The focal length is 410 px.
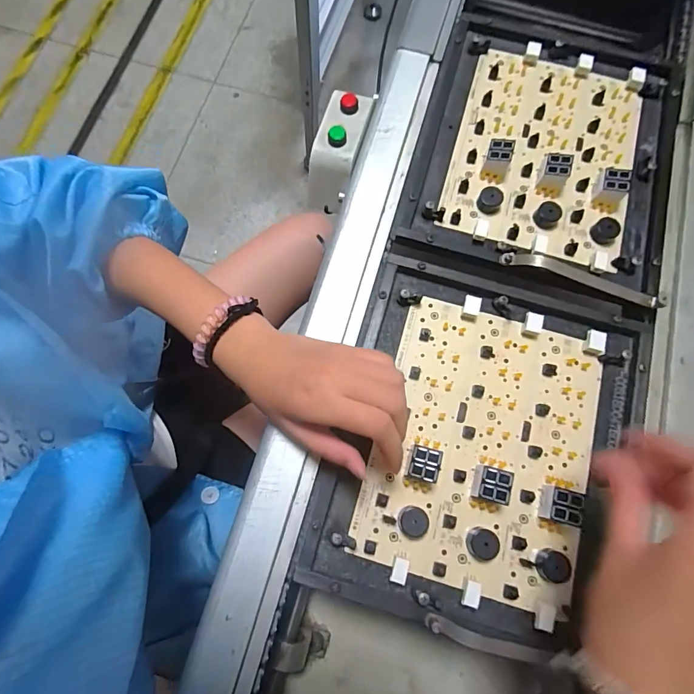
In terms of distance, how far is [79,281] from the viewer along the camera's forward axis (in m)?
0.318

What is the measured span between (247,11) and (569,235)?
4.995 feet

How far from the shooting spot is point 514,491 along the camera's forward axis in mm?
319

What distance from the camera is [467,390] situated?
34.0 cm

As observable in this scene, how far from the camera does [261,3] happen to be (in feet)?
4.538

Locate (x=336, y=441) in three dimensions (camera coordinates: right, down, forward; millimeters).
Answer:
(-7, 65, 277)

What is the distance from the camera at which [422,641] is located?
1.266ft

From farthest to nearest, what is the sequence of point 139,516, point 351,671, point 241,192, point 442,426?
point 241,192
point 351,671
point 442,426
point 139,516

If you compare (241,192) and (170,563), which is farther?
(241,192)

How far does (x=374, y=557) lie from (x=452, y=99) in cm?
42.9

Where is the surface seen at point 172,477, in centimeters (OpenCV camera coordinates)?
(-18.0, 13.5, 41.9)

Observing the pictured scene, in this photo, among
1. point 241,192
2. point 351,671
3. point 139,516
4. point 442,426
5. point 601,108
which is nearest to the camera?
point 139,516

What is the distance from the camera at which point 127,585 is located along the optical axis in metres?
0.240

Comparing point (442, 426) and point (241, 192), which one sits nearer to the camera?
point (442, 426)

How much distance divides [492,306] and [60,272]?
350mm

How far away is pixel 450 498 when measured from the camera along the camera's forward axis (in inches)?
12.49

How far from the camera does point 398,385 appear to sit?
0.896 feet

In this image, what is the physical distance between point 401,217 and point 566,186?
0.526 ft

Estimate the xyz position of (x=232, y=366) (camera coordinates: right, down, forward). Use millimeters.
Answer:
(-86, 14, 305)

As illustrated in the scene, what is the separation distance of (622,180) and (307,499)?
1.272 feet

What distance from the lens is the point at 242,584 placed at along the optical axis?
11.59 inches

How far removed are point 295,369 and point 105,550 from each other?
15.9 centimetres
